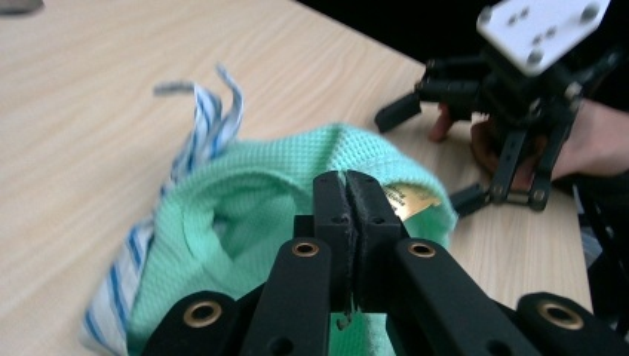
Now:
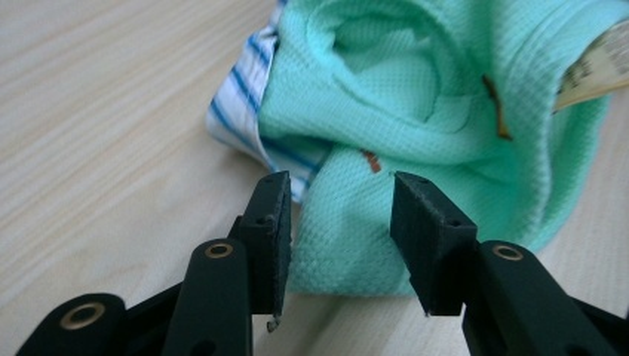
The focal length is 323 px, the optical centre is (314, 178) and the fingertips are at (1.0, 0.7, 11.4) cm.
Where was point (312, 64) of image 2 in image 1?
[183, 257]
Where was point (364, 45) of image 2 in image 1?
[243, 215]
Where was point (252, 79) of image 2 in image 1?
[125, 284]
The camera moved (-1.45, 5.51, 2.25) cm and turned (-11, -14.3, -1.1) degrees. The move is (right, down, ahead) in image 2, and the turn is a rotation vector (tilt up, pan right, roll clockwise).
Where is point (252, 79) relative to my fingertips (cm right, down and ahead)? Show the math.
In image 1: (125, 284)
Lens distortion: small
Without the rotation = (125, 284) rotated by (11, 14.3, 1.1) degrees = (225, 209)
Shift in y = 209 - 79 = 130 px
Pixels from centre = 209 - 178 = 31 px
Depth = (focal length · move down - pixels from centre · move ahead) / shift = (323 · 5.51 - 31 · 2.25) / 130 = (1779.73 - 69.75) / 130 = 1709.98 / 130 = 13.2 cm
Right of the camera = (x - centre x) · depth / focal length = (252 - 314) · 13.2 / 323 = -2.5 cm
Down from the camera = (y - centre y) · depth / focal length = (79 - 178) · 13.2 / 323 = -4.0 cm
Offset = (right, down, depth) - fingertips = (-2.5, -4.0, 13.2) - (1.0, 0.7, 11.4) = (-3.5, -4.7, 1.8) cm
Would closing now pinch that exact spot? no
